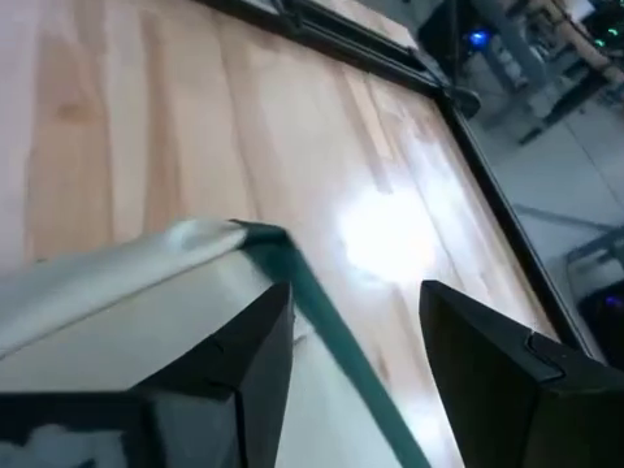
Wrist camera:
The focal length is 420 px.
1. What's the depth to the spot at pixel (337, 185)? Use inches. Leave out the unit.
15.1
2. Let me check the distance from the spot at pixel (358, 308) to the spot at pixel (128, 346). Use inches. Leave out the unit.
6.8
3. What's the 3D distance the spot at pixel (137, 63) to the spot at pixel (505, 103)? Use inches. Leave out the unit.
130.4
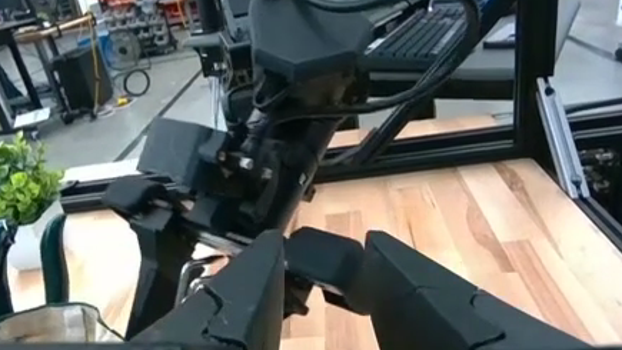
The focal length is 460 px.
4. What's the depth to the spot at pixel (621, 160)? Use inches. Leave out the unit.
24.6
5. Let me check the distance from the spot at pixel (123, 313) to the spot at pixel (129, 197). Use inches. Leave out the unit.
9.4
6. What's the 3D distance the spot at pixel (418, 185) to the spot at pixel (491, 117)? Use inches. Leave out the unit.
7.8
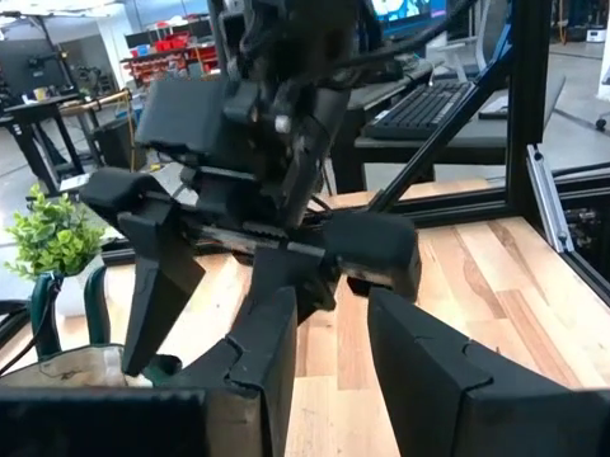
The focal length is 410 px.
7. What's the depth to the spot at pixel (332, 353)? Use inches. Leave out the unit.
16.8
8. Let me check the distance from the spot at pixel (87, 145) to the spot at pixel (365, 199). Use inches. Leave out the unit.
167.2
9. What's the 3D distance the spot at pixel (162, 302) to the spot at pixel (36, 259)? Use inches. Leave out the unit.
16.2
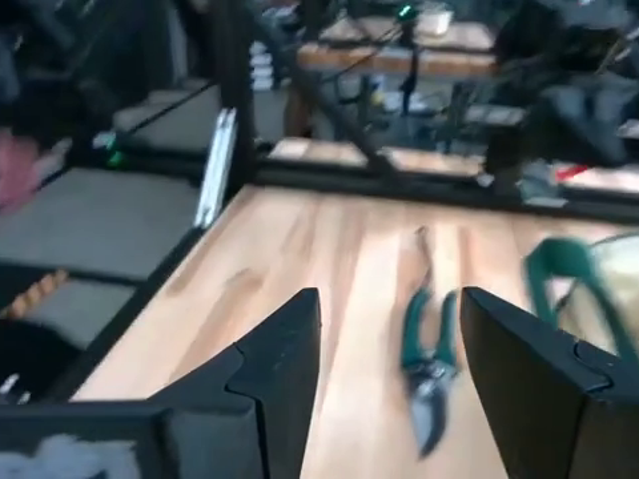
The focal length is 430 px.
10. What's the depth to the spot at pixel (412, 52)? Use inches. Leave out the unit.
55.5
11. Let me check the distance from the spot at pixel (313, 246) to the spot at pixel (417, 331). Use inches. Leave out the unit.
6.9
12. What's the 3D distance the spot at pixel (312, 357) to the spot at pixel (619, 374)? Use inches. Leave out the unit.
2.2
